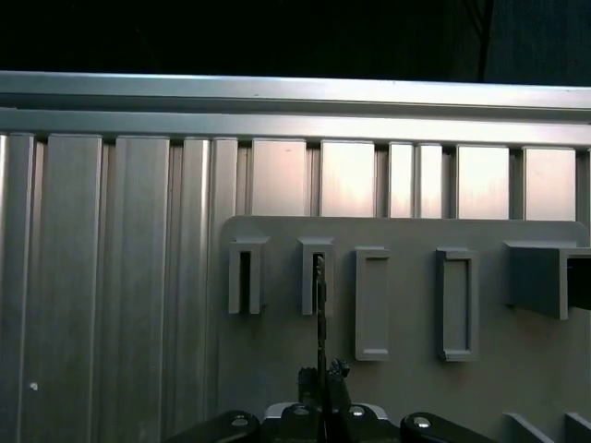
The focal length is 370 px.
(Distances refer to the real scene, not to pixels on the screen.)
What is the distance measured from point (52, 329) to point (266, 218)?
138 mm

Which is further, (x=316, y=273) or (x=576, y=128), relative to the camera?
(x=576, y=128)

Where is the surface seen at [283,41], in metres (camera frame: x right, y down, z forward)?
(-0.032, -0.531, 1.046)

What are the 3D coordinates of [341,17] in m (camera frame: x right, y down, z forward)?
(0.136, -0.606, 1.054)

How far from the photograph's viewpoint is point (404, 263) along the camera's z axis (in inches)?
7.96

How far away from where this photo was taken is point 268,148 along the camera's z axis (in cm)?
20.9

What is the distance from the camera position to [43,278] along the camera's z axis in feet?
0.677

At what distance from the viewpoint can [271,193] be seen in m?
0.209

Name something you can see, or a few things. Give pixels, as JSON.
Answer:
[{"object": "ram", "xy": [319, 305]}]

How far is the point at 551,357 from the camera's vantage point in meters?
0.203

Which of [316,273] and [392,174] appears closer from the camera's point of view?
[316,273]

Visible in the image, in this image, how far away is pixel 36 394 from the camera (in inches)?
8.07

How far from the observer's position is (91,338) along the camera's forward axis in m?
0.206

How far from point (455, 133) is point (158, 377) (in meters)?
0.221

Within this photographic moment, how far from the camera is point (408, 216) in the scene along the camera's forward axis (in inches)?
8.22

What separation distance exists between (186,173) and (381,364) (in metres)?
0.153

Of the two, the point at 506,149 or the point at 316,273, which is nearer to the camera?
the point at 316,273

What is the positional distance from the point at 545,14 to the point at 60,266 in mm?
1400
